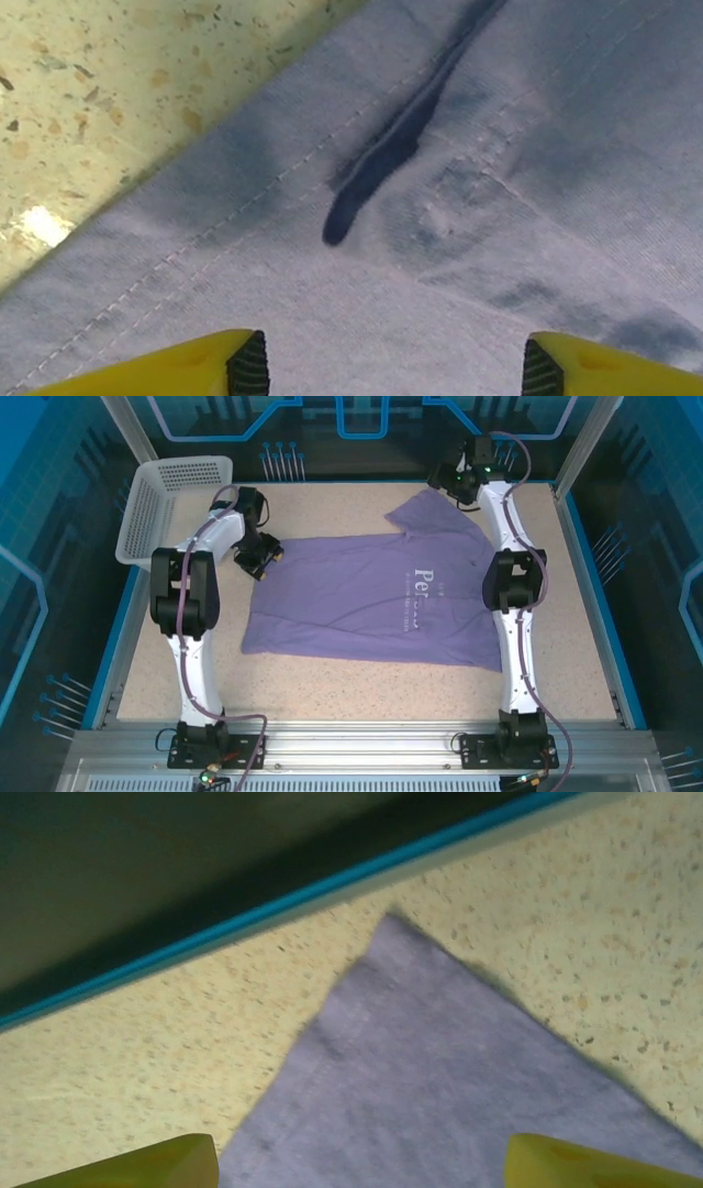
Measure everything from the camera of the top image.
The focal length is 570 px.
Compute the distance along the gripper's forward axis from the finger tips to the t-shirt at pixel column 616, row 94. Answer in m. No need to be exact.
0.04 metres.

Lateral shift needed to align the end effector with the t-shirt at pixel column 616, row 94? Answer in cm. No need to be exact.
Something like 4 centimetres right.

